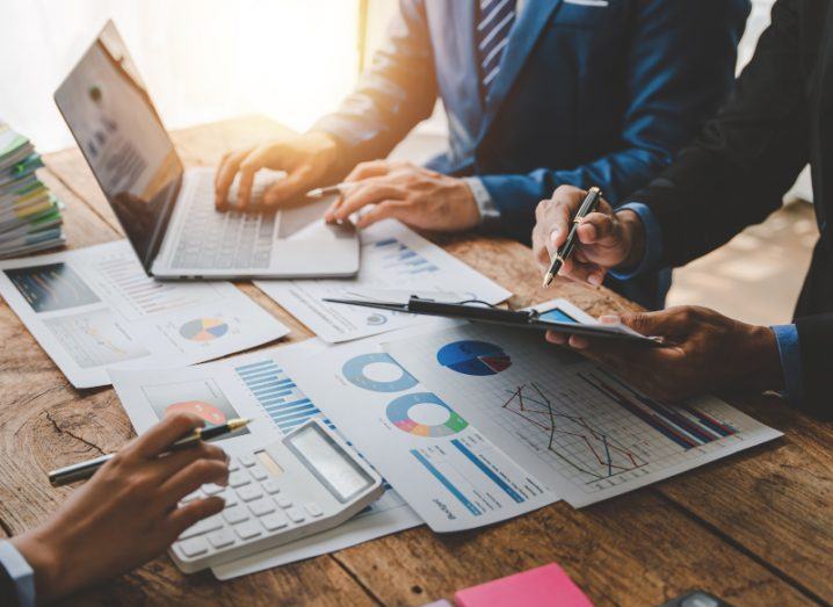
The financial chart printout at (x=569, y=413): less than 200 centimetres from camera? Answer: Yes.
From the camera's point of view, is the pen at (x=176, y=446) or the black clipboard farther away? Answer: black clipboard
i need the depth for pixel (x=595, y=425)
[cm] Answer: 89.2
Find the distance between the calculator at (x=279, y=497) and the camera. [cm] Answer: 79.5
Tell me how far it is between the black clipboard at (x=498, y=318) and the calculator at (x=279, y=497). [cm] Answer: 21.4
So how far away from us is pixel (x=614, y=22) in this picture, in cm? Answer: 128.4
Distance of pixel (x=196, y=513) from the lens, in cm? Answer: 75.2
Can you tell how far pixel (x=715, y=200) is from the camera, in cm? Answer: 119.5
